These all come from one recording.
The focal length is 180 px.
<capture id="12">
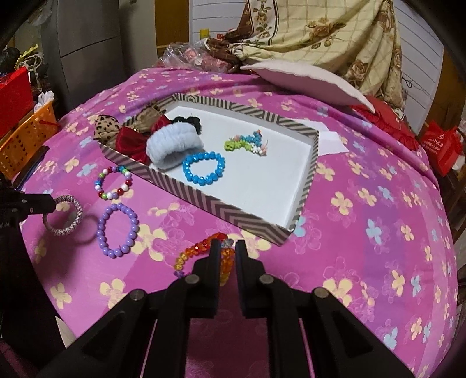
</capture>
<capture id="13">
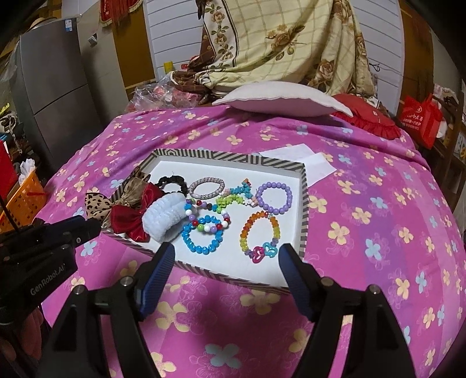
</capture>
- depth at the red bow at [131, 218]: 26.2 cm
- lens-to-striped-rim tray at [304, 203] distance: 24.7 cm
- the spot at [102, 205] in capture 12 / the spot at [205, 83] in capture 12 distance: 47.5 cm
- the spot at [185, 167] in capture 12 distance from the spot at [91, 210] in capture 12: 15.4 cm
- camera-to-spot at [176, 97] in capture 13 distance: 81.4 cm
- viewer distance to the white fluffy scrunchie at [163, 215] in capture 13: 23.4 cm
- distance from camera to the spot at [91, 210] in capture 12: 20.3 cm
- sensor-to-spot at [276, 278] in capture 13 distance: 20.3 cm
